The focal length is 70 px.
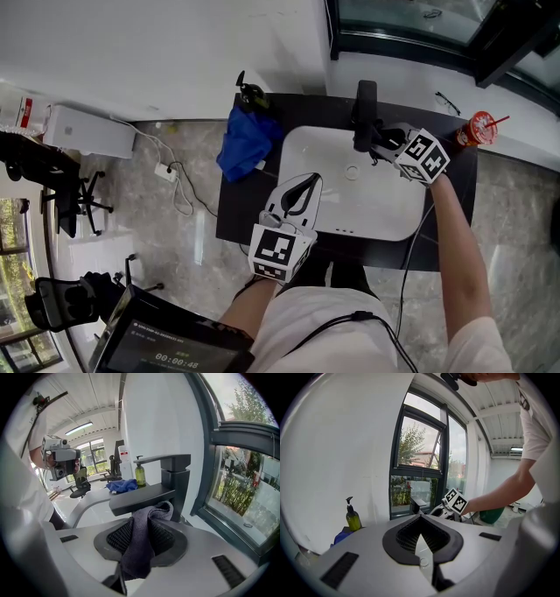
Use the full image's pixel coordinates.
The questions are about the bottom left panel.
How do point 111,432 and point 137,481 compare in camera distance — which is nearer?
point 137,481

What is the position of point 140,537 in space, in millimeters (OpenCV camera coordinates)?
(-2, 81, 88)

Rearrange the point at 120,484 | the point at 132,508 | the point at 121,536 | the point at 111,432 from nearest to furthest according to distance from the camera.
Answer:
the point at 121,536, the point at 132,508, the point at 120,484, the point at 111,432

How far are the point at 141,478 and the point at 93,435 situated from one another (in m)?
4.44

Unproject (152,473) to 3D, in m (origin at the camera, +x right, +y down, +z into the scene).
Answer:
(0.091, -0.112, 0.554)

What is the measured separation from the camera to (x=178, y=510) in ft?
0.44

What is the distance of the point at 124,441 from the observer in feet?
7.31

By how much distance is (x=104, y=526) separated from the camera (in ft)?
0.21

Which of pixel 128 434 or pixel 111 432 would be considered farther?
pixel 111 432

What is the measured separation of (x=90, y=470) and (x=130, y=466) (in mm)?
3511

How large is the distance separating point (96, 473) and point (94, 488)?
1589 millimetres

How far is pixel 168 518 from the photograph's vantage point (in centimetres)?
10.4

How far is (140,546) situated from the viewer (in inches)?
3.28

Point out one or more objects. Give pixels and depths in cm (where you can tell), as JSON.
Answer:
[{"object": "faucet", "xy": [148, 496], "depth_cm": 10.1}, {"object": "grey cloth", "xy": [141, 548]}]

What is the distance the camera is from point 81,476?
1504mm

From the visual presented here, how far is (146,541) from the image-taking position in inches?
3.50

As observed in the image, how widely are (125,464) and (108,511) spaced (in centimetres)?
164.8

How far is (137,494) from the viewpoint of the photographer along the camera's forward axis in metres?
0.11
